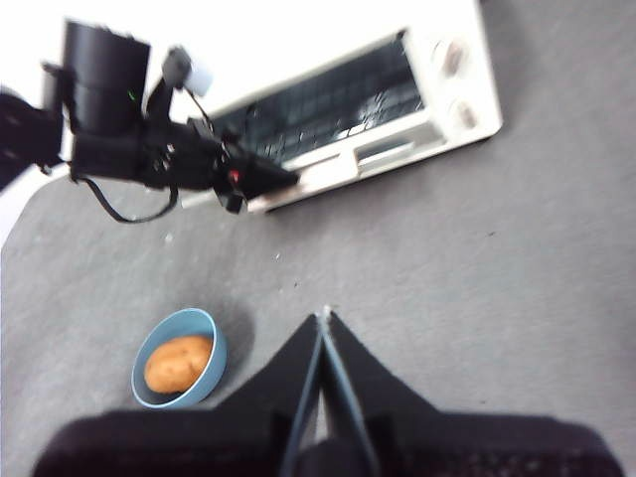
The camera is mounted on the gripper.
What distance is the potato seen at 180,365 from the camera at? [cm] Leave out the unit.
51.1

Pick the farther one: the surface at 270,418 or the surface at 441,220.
surface at 441,220

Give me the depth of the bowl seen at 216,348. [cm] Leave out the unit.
50.8

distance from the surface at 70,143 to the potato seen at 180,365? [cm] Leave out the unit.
26.4

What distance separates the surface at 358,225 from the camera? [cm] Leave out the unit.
59.2

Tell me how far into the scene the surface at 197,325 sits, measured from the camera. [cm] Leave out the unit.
56.5

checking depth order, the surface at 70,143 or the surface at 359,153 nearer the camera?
surface at 70,143

